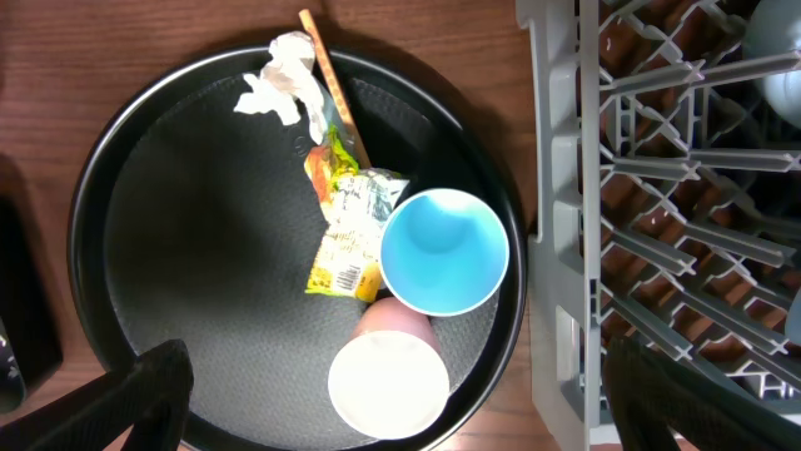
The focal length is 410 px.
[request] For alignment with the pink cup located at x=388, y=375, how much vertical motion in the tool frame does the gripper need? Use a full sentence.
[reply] In end-effector coordinates, the vertical delta from the gripper's pointing axis to the pink cup located at x=388, y=375 is 123 millimetres down.
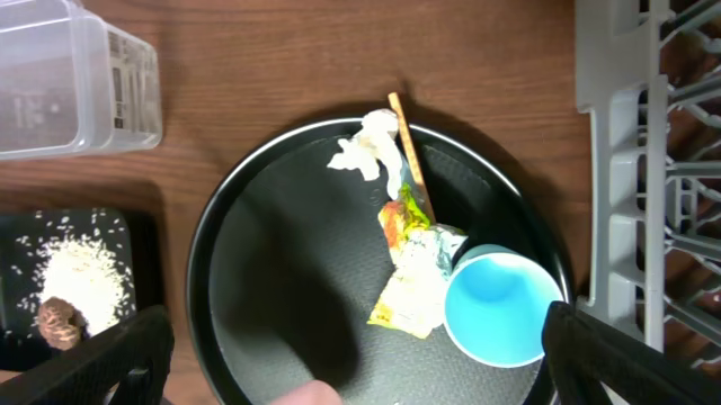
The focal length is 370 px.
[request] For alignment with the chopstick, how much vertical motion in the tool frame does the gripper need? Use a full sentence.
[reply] In end-effector coordinates, the vertical delta from the gripper's pointing axis to the chopstick is 22 millimetres up.
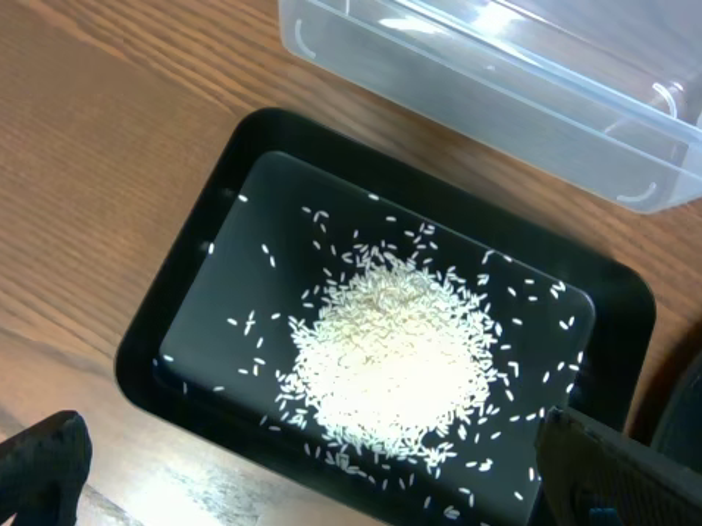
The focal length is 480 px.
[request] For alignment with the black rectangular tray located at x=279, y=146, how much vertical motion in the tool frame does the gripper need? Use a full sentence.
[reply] In end-effector coordinates, the vertical delta from the gripper's pointing axis to the black rectangular tray is 5 millimetres up.
